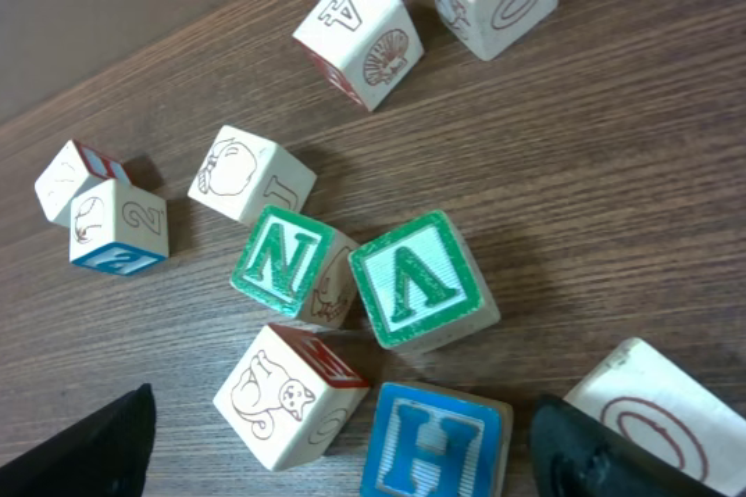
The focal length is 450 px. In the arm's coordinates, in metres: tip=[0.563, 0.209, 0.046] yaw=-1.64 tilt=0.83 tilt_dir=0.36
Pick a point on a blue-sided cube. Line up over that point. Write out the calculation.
Blue-sided cube: at (443, 429)
Where the gripper would land: (377, 410)
Offset right in the image ≈ 0.017 m
Offset up in the image ≈ -0.004 m
Image right, in the arm's axes = (cos(yaw), sin(yaw)) = (cos(-1.64), sin(-1.64)) = (-0.069, -0.998)
Image up, in the arm's axes = (-sin(yaw), cos(yaw)) = (0.998, -0.069)
Move = offset right · image right + offset up · image up = 0.017 · (-0.069, -0.998) + (-0.004) · (0.998, -0.069) = (-0.005, -0.017) m
Target = tip + move = (0.563, 0.209) + (-0.005, -0.017) = (0.558, 0.192) m
Length of the move = √((-0.005)² + (-0.017)²) = 0.018 m
Lined up to begin with (within 0.02 m)? 0.018 < 0.02, so yes
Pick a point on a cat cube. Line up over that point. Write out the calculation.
Cat cube: at (252, 175)
Where the gripper would land: (377, 410)
Offset right in the image ≈ -0.043 m
Offset up in the image ≈ 0.074 m
Image right, in the arm's axes = (cos(yaw), sin(yaw)) = (cos(-1.64), sin(-1.64)) = (-0.069, -0.998)
Image up, in the arm's axes = (-sin(yaw), cos(yaw)) = (0.998, -0.069)
Move = offset right · image right + offset up · image up = -0.043 · (-0.069, -0.998) + 0.074 · (0.998, -0.069) = (0.077, 0.038) m
Target = tip + move = (0.563, 0.209) + (0.077, 0.038) = (0.640, 0.247) m
Length of the move = √(0.077² + 0.038²) = 0.086 m
Lined up to begin with (within 0.02 m)? 0.086 ≥ 0.02, so no
